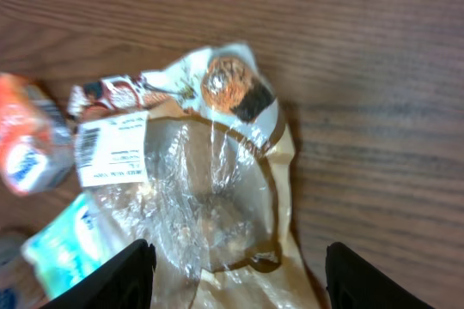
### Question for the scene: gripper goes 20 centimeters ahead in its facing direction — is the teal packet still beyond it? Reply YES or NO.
NO

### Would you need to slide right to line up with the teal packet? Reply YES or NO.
NO

